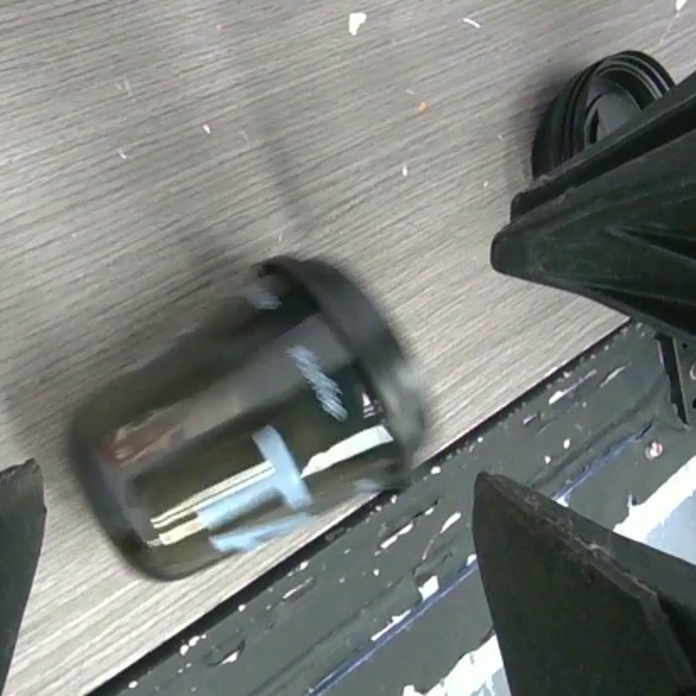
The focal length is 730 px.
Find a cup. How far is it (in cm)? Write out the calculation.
Position in the image: (261, 424)
Endpoints: (85, 489), (398, 341)
Span in pixels = sqrt((398 - 85)^2 + (489 - 341)^2) = 346 px
True span ≈ 10.1 cm
Distance from the camera = focal length * true span / span in pixels = 730 * 10.1 / 346 = 21.3 cm
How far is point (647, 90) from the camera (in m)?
0.361
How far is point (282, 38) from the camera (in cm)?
27.8
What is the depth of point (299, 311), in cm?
21.7
